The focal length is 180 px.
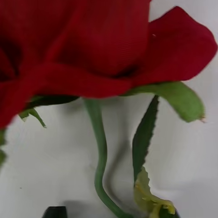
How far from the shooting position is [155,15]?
8.7 cm

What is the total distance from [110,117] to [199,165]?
5.3 cm

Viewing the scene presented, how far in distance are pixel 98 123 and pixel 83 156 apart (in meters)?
0.020

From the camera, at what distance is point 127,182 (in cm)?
9.5

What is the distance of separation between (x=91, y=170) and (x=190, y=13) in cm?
9.2

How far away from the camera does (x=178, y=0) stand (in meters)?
0.085

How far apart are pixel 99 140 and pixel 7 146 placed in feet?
0.177

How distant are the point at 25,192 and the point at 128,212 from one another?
2.43 inches

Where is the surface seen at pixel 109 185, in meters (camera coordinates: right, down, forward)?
(0.000, 0.043, 0.097)

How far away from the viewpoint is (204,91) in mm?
88

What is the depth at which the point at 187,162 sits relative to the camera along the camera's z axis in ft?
0.301

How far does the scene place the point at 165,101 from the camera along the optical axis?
9.0 cm

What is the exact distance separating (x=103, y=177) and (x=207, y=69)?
0.077 meters

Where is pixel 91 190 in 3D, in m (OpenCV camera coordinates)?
(-0.010, 0.046, 0.098)

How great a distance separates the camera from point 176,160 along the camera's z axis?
3.63 inches

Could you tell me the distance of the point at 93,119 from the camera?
0.093m

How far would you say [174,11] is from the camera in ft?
0.273

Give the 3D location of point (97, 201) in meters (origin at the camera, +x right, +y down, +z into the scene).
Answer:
(-0.006, 0.053, 0.098)
